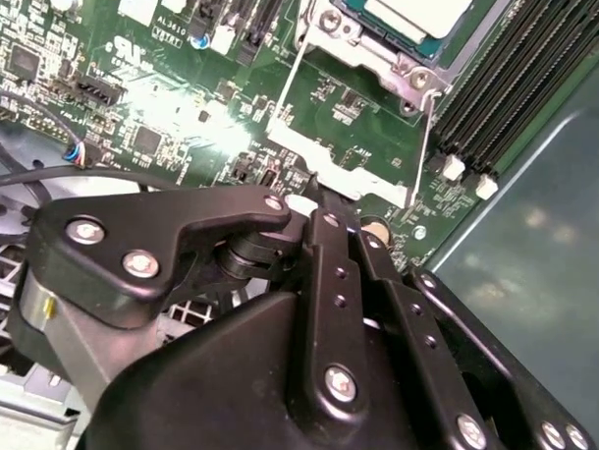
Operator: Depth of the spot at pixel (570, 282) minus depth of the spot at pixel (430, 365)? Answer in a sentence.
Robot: Compared with the spot at pixel (430, 365), the spot at pixel (570, 282) is farther from the lens by 9.1 cm.
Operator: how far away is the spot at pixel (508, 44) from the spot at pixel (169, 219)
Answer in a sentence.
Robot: In the real scene, the spot at pixel (169, 219) and the spot at pixel (508, 44) are separated by 16.2 cm, point to point.
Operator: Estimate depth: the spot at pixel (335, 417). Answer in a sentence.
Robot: The camera depth at the spot at pixel (335, 417) is 5.8 cm.
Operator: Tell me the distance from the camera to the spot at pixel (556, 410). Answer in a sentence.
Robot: The camera is separated from the spot at pixel (556, 410) by 8.7 cm.
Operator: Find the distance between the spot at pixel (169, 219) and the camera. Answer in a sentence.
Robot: The estimated depth of the spot at pixel (169, 219) from the camera is 8.6 cm.
